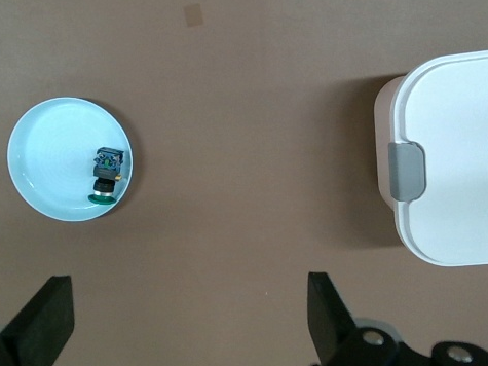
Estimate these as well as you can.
Prompt: Vertical offset of the box at (472, 157) w.r.t. gripper axis, gripper frame. Use cm. A rough figure will do.
Response: Up by 1 cm

Prompt: what's the side-to-side gap from the fingers to the green-capped switch at (105, 175)
1. left by 15 cm
2. right by 15 cm
Response: 1

Prompt: For alignment with the box at (472, 157), would you move the gripper left or right?
1. right
2. left
Response: 1

Prompt: Give the along-axis distance from the fingertip plane to the box at (472, 157).
1. 95 cm
2. 14 cm
3. 50 cm
4. 27 cm
Response: 4

